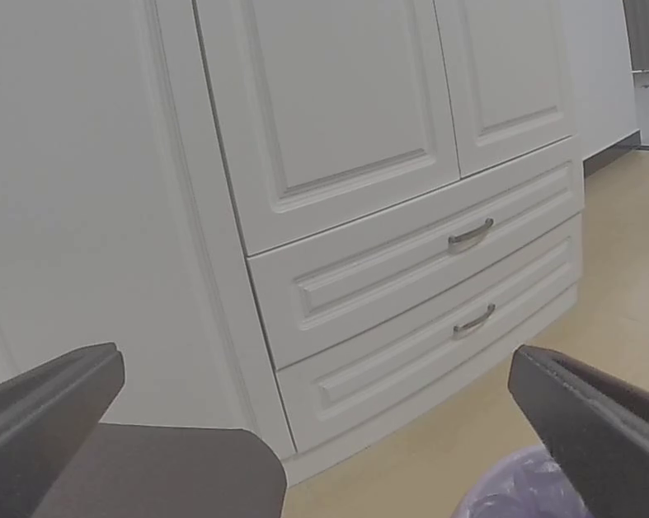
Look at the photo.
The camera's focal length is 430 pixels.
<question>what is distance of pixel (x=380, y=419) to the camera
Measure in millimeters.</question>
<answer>794 mm</answer>
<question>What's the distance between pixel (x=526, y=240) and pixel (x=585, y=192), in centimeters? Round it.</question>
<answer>120 cm</answer>
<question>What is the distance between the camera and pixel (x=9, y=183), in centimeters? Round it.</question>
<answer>41 cm</answer>
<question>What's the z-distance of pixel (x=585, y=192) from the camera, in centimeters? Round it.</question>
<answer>175 cm</answer>
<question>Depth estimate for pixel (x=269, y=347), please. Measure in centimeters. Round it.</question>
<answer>63 cm</answer>
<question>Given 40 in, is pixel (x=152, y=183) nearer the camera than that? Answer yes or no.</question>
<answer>Yes</answer>
